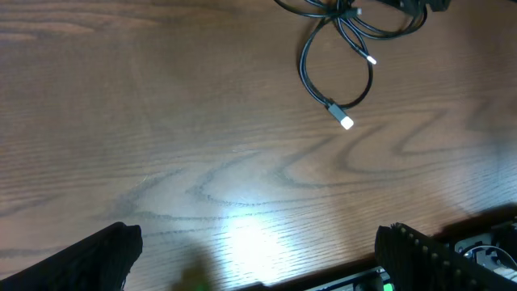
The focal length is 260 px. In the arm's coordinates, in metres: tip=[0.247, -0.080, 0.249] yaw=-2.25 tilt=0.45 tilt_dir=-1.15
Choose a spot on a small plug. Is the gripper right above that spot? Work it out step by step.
Small plug: at (336, 111)
Going straight down, the gripper lands at: (217, 158)
Offset right in the image ≈ 0.166 m
Offset up in the image ≈ 0.066 m
Image right, in the arm's axes = (cos(yaw), sin(yaw)) = (cos(-2.25), sin(-2.25)) = (-0.628, -0.778)
Image up, in the arm's axes = (-sin(yaw), cos(yaw)) = (0.778, -0.628)
Move = offset right × image right + offset up × image up = 0.166 × (-0.628, -0.778) + 0.066 × (0.778, -0.628) = (-0.053, -0.171) m
Goal = tip + move = (0.247, -0.080) + (-0.053, -0.171) = (0.194, -0.251) m
Distance to move = √((-0.053)² + (-0.171)²) = 0.179 m
Lined up (within 0.02 m)? 0.179 ≥ 0.02, so no
